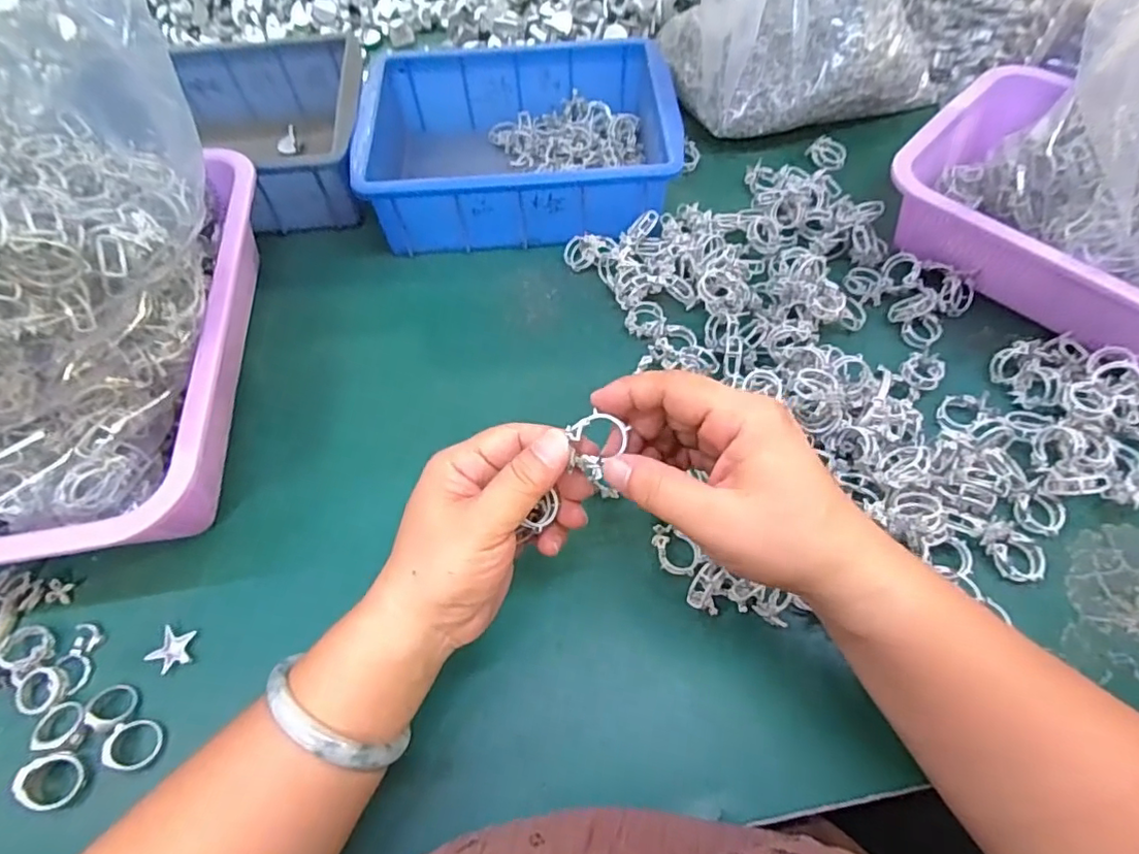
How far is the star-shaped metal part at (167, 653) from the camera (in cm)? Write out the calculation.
Edge pixels: (192, 630), (162, 675)
True size ≈ 3.1 cm
Size in pixels = sqrt((192 - 162)^2 + (675 - 630)^2) = 54 px
Focal length ≈ 580 px
Depth = focal length * true size / size in pixels = 580 * 3.1 / 54 = 33.3 cm
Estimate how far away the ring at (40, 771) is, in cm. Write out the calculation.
Edge pixels: (12, 782), (85, 782)
True size ≈ 3.7 cm
Size in pixels = 85 - 12 = 73 px
Depth = focal length * true size / size in pixels = 580 * 3.7 / 73 = 29.4 cm
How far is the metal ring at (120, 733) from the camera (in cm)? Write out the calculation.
Edge pixels: (102, 745), (163, 745)
True size ≈ 3.2 cm
Size in pixels = 163 - 102 = 61 px
Depth = focal length * true size / size in pixels = 580 * 3.2 / 61 = 30.4 cm
